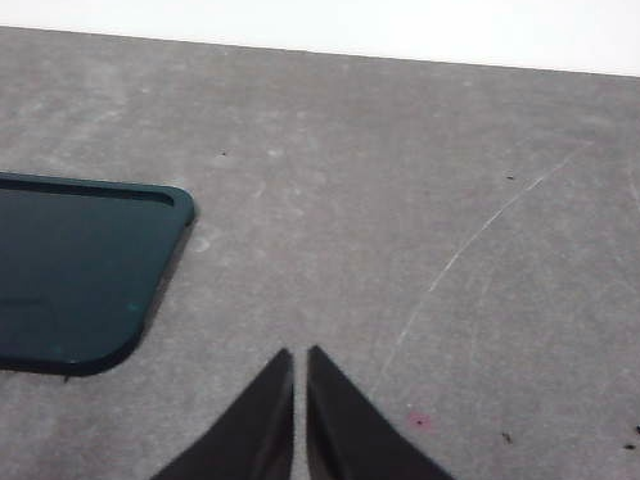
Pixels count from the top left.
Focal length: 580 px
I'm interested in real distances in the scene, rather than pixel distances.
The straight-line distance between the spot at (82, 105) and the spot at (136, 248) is 233 mm.
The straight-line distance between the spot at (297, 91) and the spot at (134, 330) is 360 mm.
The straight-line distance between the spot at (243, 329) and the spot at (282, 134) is 237 mm.
